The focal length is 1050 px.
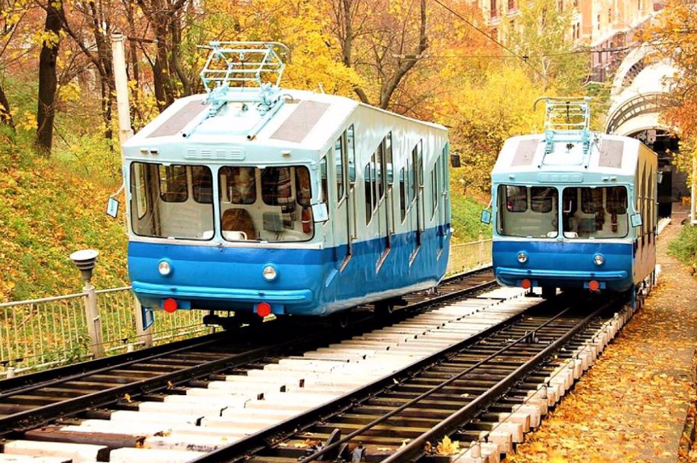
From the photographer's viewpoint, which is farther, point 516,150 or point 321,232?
point 516,150

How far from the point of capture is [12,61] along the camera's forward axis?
107ft

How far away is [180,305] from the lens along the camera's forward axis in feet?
45.7

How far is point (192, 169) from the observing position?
1389cm

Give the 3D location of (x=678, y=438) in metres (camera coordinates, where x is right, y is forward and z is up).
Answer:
(3.33, 10.62, -2.09)

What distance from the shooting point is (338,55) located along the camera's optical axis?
37758 millimetres

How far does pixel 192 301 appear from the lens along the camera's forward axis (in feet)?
45.6

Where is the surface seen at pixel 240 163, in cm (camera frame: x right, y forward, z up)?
(-139, 1352, 89)

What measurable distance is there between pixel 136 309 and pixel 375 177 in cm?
416

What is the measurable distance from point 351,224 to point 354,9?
82.3 feet

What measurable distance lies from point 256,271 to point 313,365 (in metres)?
1.40

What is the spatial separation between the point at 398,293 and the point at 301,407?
7.98m

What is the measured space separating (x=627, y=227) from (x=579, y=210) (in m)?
0.96

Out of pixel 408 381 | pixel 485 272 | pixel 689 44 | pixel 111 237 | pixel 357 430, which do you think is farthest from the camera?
pixel 485 272

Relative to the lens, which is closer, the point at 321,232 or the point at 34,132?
the point at 321,232

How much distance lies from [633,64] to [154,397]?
70.4m

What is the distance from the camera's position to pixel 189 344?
14681 mm

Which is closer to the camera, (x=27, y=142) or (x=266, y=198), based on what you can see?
(x=266, y=198)

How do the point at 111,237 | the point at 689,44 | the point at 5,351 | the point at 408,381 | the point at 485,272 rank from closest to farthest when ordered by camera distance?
1. the point at 408,381
2. the point at 5,351
3. the point at 689,44
4. the point at 111,237
5. the point at 485,272

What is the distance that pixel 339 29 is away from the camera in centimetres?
3839

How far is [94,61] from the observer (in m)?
30.6

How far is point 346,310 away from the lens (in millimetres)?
16323

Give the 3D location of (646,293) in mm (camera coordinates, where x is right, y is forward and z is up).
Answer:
(8056, 28445, -1670)
